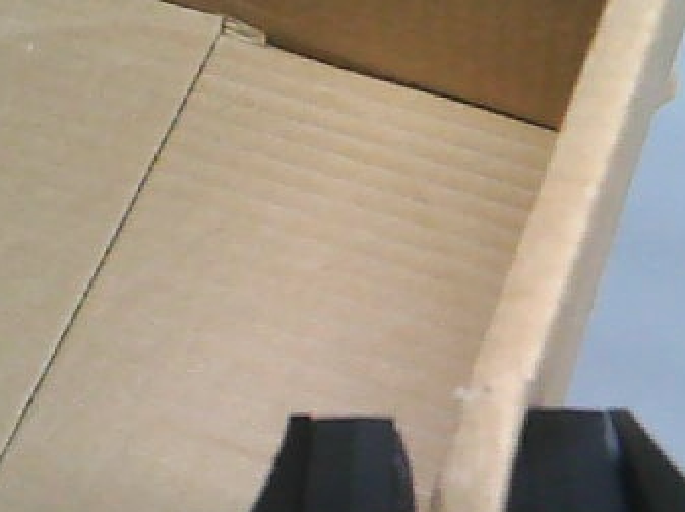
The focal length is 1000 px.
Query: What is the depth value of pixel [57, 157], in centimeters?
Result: 35.4 cm
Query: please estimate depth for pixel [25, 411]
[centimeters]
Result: 32.5 cm
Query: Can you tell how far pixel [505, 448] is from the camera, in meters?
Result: 0.095 m
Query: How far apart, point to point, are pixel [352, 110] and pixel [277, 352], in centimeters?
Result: 8.7 cm
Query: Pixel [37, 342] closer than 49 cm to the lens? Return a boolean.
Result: True
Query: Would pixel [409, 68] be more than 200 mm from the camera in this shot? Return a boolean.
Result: True
